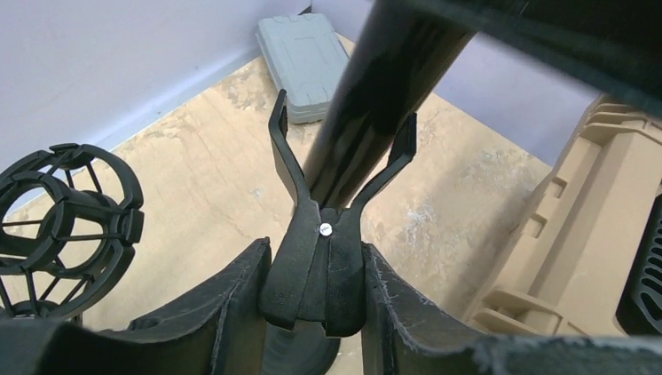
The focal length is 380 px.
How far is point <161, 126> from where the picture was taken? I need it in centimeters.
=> 52.3
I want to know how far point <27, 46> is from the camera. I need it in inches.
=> 14.8
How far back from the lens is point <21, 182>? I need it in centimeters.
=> 20.0
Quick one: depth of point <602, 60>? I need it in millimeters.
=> 74
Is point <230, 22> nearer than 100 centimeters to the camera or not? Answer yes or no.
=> yes
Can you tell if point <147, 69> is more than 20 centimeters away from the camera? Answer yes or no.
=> yes
